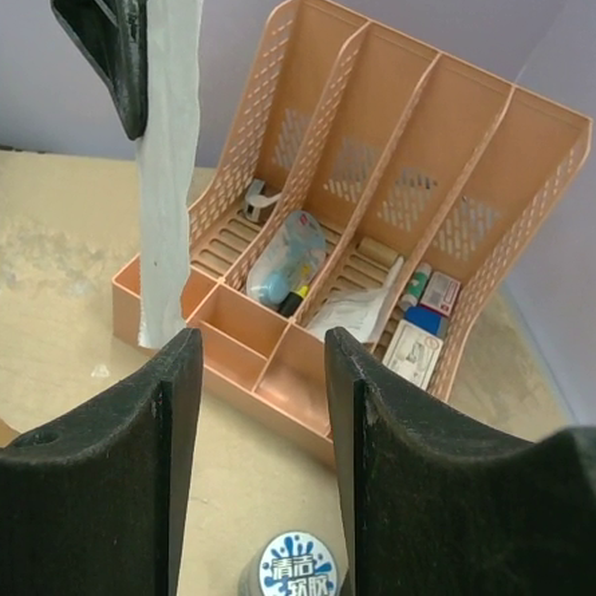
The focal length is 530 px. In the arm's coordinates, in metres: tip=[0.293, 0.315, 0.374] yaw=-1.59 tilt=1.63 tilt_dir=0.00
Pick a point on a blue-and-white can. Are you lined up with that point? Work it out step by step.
Blue-and-white can: pixel (295, 565)
Where the gripper would land if lowered vertically: below the image
Gap right in the image ≈ 0.088 m
Gap up in the image ≈ 0.014 m
Image right, in the arm's axes = (cos(yaw), sin(yaw)) = (cos(-1.59), sin(-1.59)) = (-0.019, -1.000)
Image up, in the arm's axes = (-sin(yaw), cos(yaw)) = (1.000, -0.019)
Move = gap right × image right + gap up × image up = 0.088 × (-0.019, -1.000) + 0.014 × (1.000, -0.019) = (0.012, -0.088) m
Target = tip + move = (0.293, 0.315) + (0.012, -0.088) = (0.305, 0.227) m
Distance to move = √(0.012² + (-0.088)²) = 0.089 m
Lined up (within 0.02 m)? 0.089 ≥ 0.02, so no
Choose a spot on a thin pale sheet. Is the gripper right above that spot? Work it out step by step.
Thin pale sheet: pixel (168, 146)
Where the gripper would land if lowered vertically: below the image
Gap right in the image ≈ -0.035 m
Gap up in the image ≈ 0.053 m
Image right, in the arm's axes = (cos(yaw), sin(yaw)) = (cos(-1.59), sin(-1.59)) = (-0.019, -1.000)
Image up, in the arm's axes = (-sin(yaw), cos(yaw)) = (1.000, -0.019)
Move = gap right × image right + gap up × image up = -0.035 × (-0.019, -1.000) + 0.053 × (1.000, -0.019) = (0.054, 0.034) m
Target = tip + move = (0.293, 0.315) + (0.054, 0.034) = (0.347, 0.349) m
Distance to move = √(0.054² + 0.034²) = 0.064 m
Lined up (within 0.02 m)? 0.064 ≥ 0.02, so no
